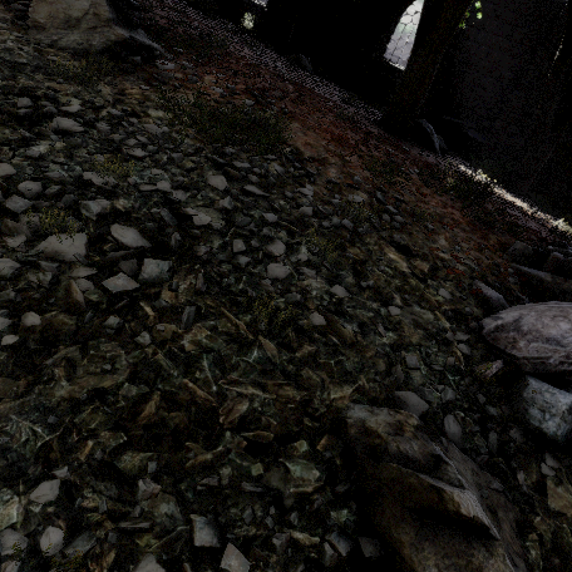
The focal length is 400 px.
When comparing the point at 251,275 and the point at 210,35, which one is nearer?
the point at 251,275

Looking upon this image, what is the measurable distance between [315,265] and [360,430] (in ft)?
5.09

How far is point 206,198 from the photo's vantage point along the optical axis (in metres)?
3.61

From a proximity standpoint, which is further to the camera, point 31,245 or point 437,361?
point 437,361

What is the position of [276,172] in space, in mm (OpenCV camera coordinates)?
(-89, -1198, 4368)

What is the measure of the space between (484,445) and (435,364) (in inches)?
25.8

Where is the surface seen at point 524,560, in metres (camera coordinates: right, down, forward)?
(1.31, 1.51, 2.06)

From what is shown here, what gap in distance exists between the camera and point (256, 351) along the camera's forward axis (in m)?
2.54

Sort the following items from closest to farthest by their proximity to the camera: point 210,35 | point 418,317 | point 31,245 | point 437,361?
1. point 31,245
2. point 437,361
3. point 418,317
4. point 210,35

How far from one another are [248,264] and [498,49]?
17.1 meters

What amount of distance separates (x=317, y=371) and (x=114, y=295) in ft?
4.41

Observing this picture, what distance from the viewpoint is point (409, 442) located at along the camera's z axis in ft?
6.74

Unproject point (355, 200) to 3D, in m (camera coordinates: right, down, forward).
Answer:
(0.77, -0.93, 4.44)

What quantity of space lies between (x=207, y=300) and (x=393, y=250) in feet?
6.85

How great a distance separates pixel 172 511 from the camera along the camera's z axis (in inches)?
68.7

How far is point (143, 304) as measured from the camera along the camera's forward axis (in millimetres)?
2550

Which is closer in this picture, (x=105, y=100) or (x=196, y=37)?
(x=105, y=100)

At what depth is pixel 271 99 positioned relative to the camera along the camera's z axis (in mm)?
5733

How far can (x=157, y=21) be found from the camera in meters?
6.77

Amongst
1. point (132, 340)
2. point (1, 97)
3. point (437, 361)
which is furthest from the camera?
point (1, 97)

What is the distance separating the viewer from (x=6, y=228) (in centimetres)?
264

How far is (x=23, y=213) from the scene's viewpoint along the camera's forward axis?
2.79 m

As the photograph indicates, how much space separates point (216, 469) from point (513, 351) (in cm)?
259
